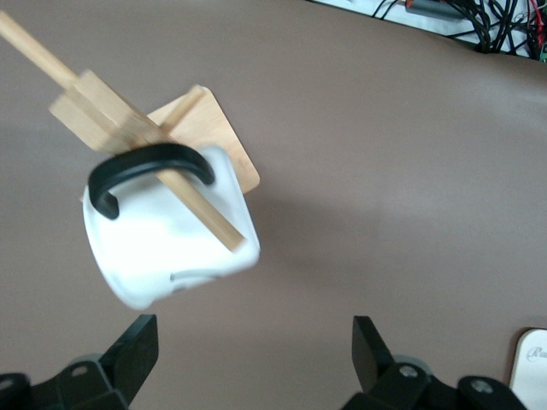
> At what distance from the camera does the cup at pixel <167, 225> appear?
18.6 cm
> At what distance from the camera does the point at <373, 128> appear?
51.5 cm
> At what distance from the camera does the point at <3, 137> appear?
44.3 cm
> At what distance from the camera does the point at <517, 147> appear?
55.2 cm
> At what distance from the camera does the point at <328, 127> appear?
50.4 cm
> At what distance from the camera does the point at <151, 73> appear?
46.4 cm
